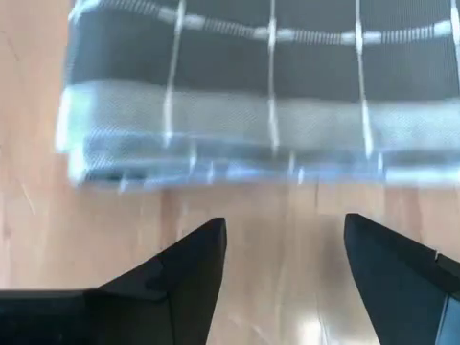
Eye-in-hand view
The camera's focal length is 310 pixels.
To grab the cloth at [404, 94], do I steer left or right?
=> Right.
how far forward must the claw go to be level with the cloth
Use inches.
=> 1.3 in.
